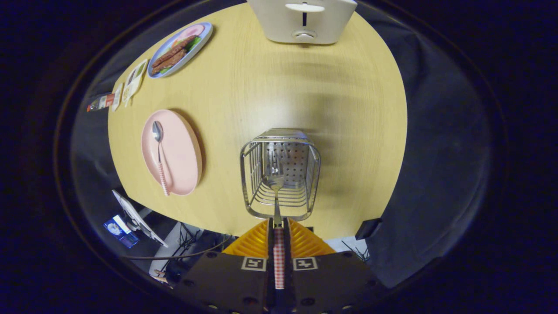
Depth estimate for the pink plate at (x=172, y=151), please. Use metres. 0.241m.
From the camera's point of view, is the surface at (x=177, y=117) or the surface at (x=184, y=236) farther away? The surface at (x=184, y=236).
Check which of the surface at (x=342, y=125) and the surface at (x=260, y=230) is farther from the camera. The surface at (x=342, y=125).
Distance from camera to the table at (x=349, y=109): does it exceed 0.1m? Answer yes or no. Yes.
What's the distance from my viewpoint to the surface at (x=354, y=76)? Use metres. 0.173m.
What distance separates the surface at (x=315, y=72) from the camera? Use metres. 0.180m.
